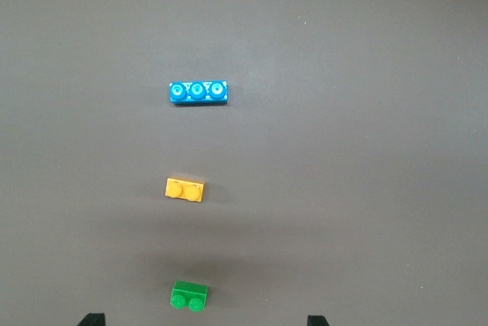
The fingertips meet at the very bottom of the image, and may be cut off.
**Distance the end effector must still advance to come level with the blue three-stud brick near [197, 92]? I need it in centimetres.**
Approximately 40.2 cm.

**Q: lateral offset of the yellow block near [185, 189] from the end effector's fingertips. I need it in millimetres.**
Roughly 64 mm to the left for the yellow block near [185, 189].

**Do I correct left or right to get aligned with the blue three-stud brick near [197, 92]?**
The blue three-stud brick near [197, 92]? left.

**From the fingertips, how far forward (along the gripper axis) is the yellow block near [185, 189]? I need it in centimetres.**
About 41.7 cm, forward only.

